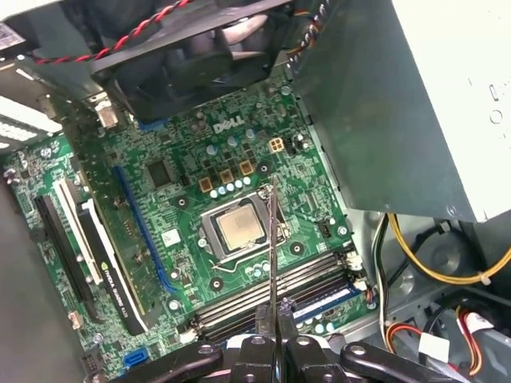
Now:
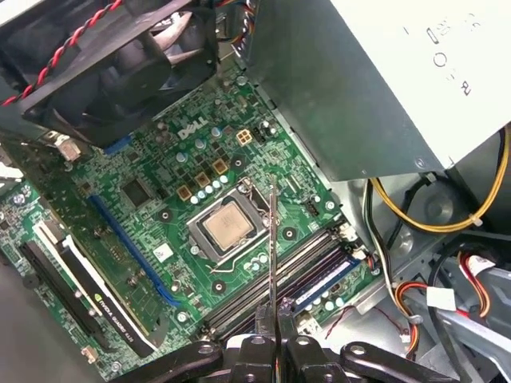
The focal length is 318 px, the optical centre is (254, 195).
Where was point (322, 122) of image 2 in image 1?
[357, 149]
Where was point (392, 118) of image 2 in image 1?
[435, 161]
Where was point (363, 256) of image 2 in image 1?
[364, 287]
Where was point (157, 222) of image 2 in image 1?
[172, 207]
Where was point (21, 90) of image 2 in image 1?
[95, 51]
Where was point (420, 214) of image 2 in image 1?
[427, 259]
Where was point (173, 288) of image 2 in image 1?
[173, 275]
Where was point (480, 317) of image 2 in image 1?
[469, 375]
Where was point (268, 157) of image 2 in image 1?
[294, 170]
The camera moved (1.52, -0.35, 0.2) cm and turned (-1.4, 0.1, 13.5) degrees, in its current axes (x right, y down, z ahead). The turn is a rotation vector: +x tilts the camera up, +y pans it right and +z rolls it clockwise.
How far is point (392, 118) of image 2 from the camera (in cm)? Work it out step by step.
In image 1: (435, 161)
Lens distortion: small
With the camera's turn undone = (435, 161) rotated by (1.4, -0.1, -13.5) degrees = (421, 112)
Shift in x = 421 - 392 = 29 px
Pixels from centre = 421 - 254 = 167 px
Depth = (focal length * move right - pixels from centre * move ahead) / shift = (318 * 1.52 - 167 * 0.2) / 29 = (483.36 - 33.4) / 29 = 449.96 / 29 = 15.5 cm
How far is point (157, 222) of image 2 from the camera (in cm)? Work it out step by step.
In image 1: (172, 207)
Lens distortion: small
With the camera's turn undone = (172, 207) rotated by (1.4, -0.1, -13.5) degrees = (176, 218)
Shift in x = 176 - 157 = 19 px
Pixels from centre = 176 - 254 = -78 px
Depth = (focal length * move right - pixels from centre * move ahead) / shift = (318 * 1.52 - (-78) * 0.2) / 19 = (483.36 - (-15.6)) / 19 = 498.96 / 19 = 26.3 cm
